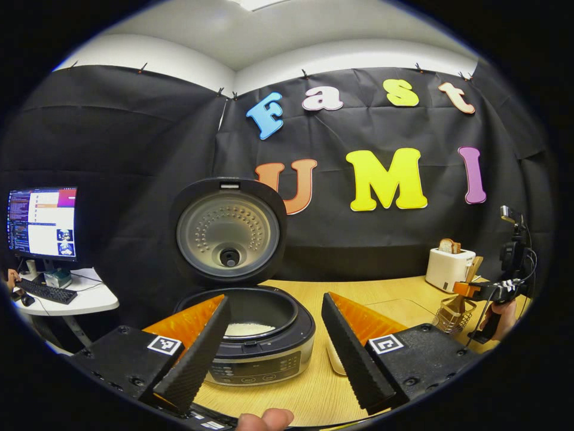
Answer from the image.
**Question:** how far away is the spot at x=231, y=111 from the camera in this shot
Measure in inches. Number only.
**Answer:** 42.5

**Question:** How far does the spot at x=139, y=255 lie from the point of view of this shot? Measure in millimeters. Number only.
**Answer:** 683

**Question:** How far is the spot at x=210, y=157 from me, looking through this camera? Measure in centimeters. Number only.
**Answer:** 103.3

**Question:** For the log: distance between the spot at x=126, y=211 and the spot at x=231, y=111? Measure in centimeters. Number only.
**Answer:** 97.4

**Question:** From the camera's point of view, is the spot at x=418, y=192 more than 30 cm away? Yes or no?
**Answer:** Yes.

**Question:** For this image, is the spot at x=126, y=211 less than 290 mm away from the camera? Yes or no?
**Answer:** No.

